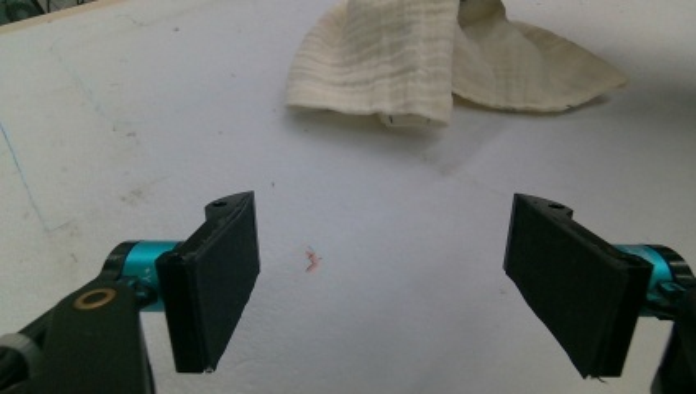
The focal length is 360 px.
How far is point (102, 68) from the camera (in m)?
0.278
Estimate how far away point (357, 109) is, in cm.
21.8
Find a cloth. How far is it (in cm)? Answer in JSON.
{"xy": [393, 53], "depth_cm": 22.2}
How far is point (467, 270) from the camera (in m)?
0.162
